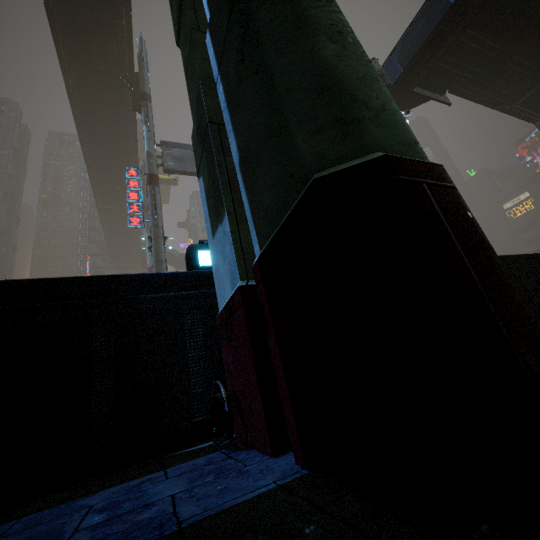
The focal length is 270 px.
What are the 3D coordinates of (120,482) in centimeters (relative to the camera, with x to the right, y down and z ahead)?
(-109, 154, 197)

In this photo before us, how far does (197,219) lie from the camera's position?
66.3 metres

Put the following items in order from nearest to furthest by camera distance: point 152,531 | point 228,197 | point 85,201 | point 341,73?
point 152,531 → point 341,73 → point 228,197 → point 85,201

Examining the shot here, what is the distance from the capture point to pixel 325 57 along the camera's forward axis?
134 centimetres

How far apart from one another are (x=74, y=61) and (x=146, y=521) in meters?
33.5

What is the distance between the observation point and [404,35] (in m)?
14.0

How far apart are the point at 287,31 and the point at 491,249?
58.7 inches

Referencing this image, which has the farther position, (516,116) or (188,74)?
(516,116)

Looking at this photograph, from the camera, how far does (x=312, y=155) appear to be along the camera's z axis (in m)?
1.17

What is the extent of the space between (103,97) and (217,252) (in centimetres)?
3311

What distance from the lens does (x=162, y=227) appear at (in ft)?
61.0

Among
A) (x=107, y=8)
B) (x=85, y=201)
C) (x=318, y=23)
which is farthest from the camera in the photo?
(x=85, y=201)

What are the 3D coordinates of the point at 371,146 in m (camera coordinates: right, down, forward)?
(0.42, -0.51, 1.12)

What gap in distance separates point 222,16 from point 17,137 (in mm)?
90751

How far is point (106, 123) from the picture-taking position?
28.9 meters

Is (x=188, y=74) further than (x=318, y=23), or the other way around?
(x=188, y=74)

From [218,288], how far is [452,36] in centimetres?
1811

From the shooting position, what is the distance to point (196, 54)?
3.25 meters

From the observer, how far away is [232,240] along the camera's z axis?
7.23 feet

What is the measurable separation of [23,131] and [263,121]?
98.8 metres

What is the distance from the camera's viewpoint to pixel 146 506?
4.40ft

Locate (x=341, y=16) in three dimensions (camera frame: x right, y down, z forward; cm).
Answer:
(44, -156, 166)

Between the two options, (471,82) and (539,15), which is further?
(471,82)
